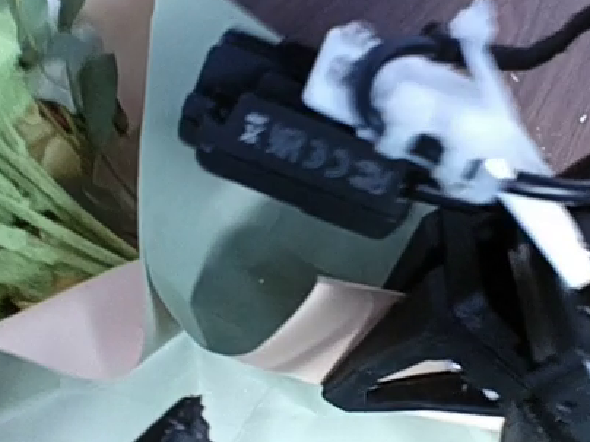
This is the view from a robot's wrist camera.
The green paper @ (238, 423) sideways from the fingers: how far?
left: 0.050 metres
